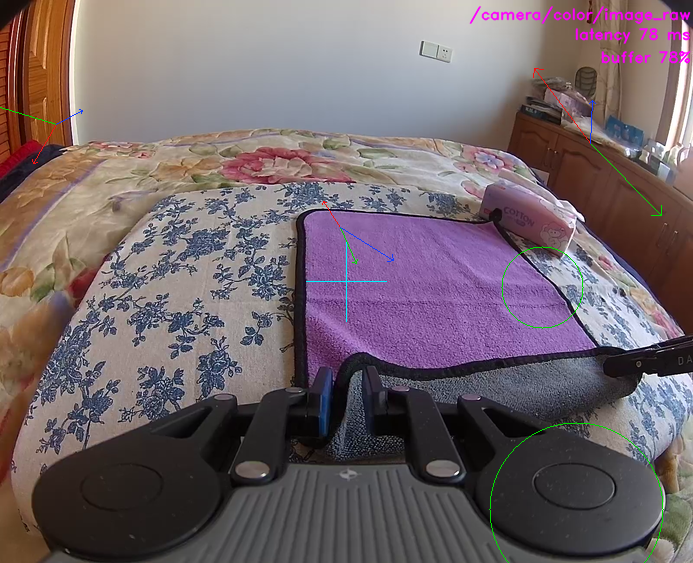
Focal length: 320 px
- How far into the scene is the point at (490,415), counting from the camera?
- 0.085 metres
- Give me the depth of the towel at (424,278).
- 0.288 metres
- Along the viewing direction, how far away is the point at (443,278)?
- 0.291 metres
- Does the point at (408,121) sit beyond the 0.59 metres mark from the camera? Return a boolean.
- True
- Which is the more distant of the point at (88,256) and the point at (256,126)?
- The point at (256,126)
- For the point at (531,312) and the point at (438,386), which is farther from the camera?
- The point at (531,312)
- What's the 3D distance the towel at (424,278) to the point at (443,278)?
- 0.020 metres
